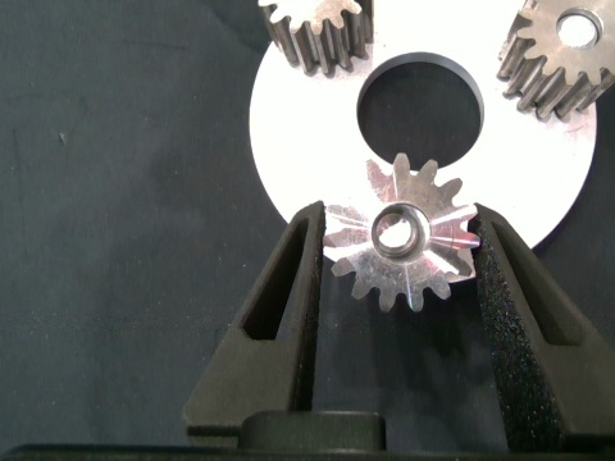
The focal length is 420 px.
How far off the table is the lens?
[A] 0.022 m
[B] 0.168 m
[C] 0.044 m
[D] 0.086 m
B
